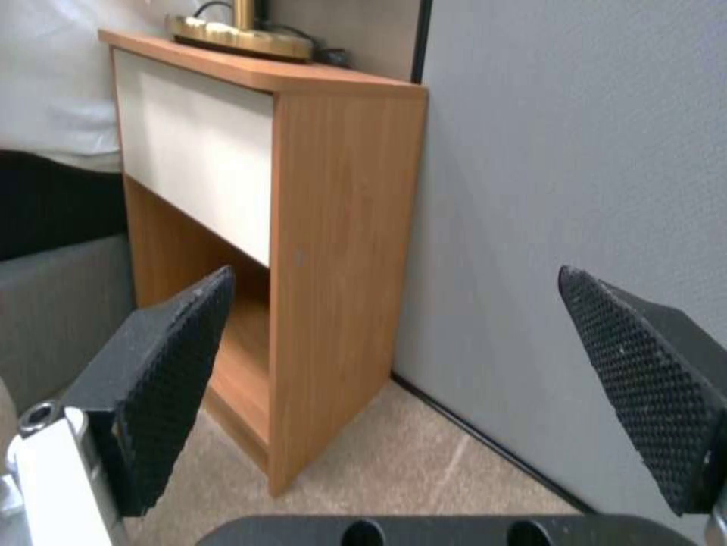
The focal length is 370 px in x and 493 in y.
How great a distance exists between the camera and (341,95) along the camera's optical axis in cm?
41.9

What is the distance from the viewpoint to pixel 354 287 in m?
0.548

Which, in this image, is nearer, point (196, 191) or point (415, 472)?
point (196, 191)

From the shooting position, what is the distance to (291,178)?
0.385m

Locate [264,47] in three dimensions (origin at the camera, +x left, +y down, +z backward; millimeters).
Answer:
(138, -233, -505)

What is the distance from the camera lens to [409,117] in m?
0.554

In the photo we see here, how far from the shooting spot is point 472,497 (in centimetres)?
59.2

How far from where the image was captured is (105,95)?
560 millimetres

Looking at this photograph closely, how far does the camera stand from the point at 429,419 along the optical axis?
0.704 meters

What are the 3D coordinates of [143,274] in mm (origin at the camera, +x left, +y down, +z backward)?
(404, 3, -669)

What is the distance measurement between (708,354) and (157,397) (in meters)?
0.117

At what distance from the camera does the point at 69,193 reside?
571 mm

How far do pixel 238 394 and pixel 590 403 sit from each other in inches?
21.81

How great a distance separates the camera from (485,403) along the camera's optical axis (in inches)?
25.71

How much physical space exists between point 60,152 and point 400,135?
0.495 m

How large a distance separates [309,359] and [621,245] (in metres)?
0.435

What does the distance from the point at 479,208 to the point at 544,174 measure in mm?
101

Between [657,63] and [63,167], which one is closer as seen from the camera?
[657,63]

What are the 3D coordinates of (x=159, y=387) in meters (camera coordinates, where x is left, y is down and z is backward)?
(0.045, 0.019, -0.080)

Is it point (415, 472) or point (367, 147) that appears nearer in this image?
point (367, 147)
